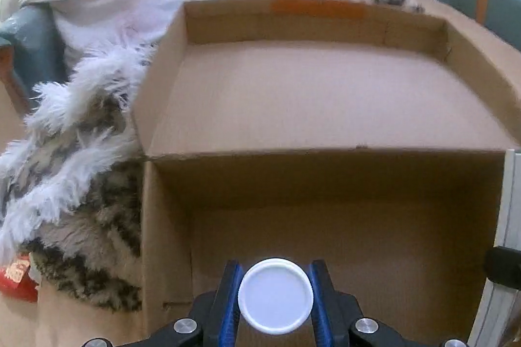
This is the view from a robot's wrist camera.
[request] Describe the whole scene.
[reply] A gripper with black and blue fingers holds something with a round white top in front of an open, empty cardboard box. To the left is a pile of fluffy white and dark patterned material. A pale strip with a black piece on it stands along the right edge.
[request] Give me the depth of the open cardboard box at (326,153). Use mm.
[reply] 169 millimetres.
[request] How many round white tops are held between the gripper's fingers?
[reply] Just one
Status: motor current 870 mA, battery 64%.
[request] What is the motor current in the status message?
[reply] The motor current is 870 mA.
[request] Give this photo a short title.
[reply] Gripper holding an item over a box
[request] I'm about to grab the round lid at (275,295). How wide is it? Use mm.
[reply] 24 millimetres.
